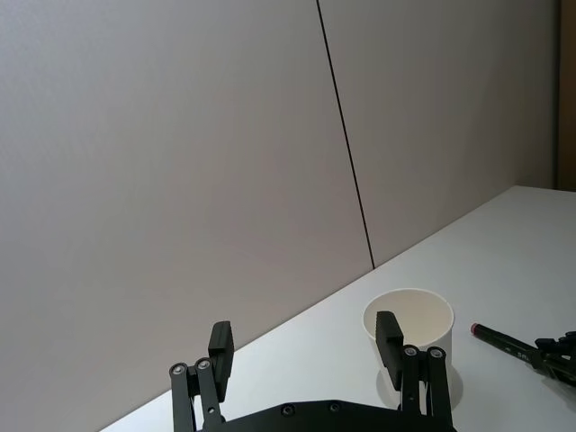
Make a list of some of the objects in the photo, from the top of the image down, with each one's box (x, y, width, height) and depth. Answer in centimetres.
- white paper cup: [363, 288, 91, 121], 37.3 cm
- black marker pen: [471, 323, 65, 41], 39.1 cm

